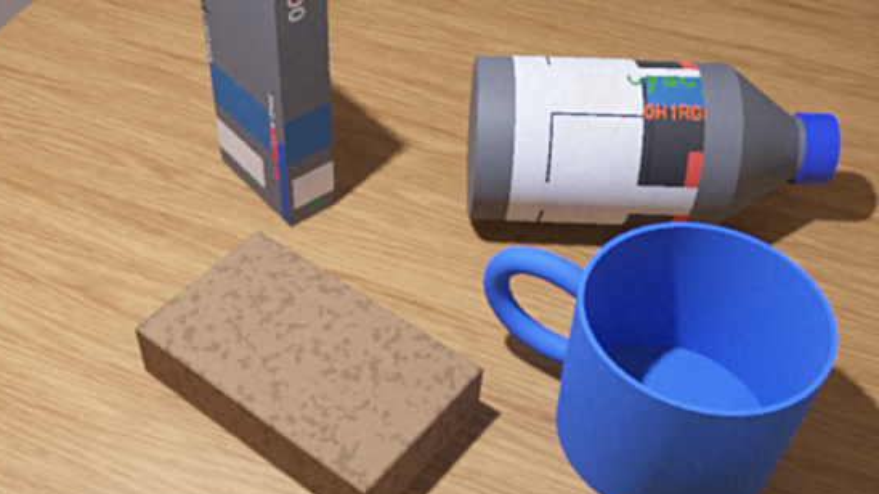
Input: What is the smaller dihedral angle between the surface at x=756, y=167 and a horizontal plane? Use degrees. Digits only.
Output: 72
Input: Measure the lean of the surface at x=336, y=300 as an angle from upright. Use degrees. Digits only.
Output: 90
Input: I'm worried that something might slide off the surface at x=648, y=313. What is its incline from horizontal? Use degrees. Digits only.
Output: 88
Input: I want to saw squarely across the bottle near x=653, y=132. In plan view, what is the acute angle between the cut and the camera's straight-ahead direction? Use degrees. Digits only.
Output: 0
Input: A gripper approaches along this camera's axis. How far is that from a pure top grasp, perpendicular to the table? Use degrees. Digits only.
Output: 45
